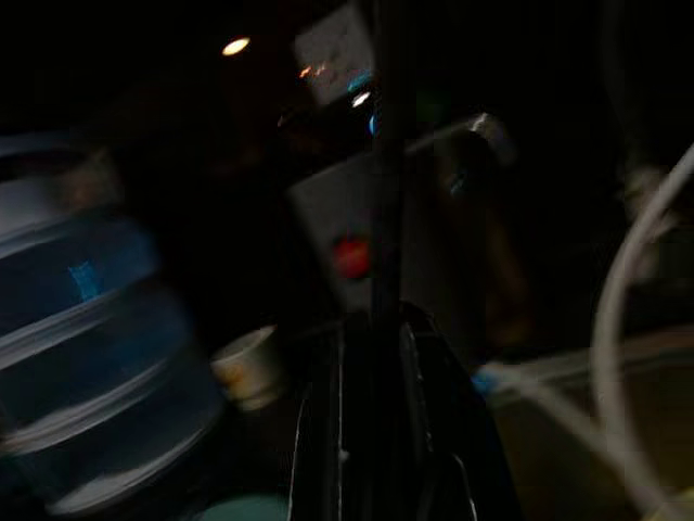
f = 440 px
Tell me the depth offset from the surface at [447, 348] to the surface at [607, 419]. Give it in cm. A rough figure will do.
18cm.
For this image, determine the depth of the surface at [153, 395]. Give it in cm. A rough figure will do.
50cm.
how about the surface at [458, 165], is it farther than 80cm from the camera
No.
